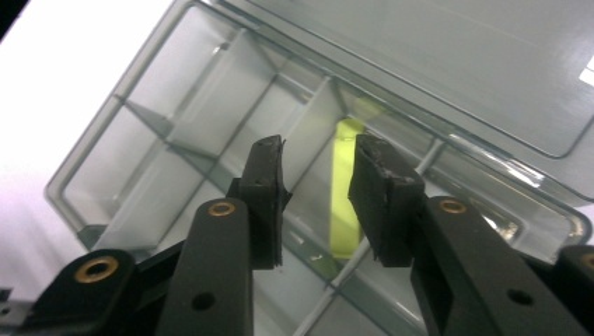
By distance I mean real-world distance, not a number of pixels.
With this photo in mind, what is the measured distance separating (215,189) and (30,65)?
0.214 metres

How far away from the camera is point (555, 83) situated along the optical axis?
132 millimetres

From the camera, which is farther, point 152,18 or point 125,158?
point 152,18

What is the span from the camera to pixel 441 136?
0.342ft

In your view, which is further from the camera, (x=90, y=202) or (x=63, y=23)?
(x=63, y=23)

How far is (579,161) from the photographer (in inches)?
4.90

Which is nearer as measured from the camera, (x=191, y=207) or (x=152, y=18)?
(x=191, y=207)

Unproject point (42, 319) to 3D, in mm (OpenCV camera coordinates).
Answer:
(-41, 24, 48)

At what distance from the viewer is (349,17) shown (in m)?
0.168

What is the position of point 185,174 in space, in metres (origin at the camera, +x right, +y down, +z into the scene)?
(-0.059, 0.003, 0.163)

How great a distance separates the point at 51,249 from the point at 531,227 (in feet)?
0.922

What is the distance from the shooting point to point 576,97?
0.421 feet

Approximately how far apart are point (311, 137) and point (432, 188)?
6.0cm

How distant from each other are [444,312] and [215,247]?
0.051 metres

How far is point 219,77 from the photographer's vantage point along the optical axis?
142mm

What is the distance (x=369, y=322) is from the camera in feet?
0.453

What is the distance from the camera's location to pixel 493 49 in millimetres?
142
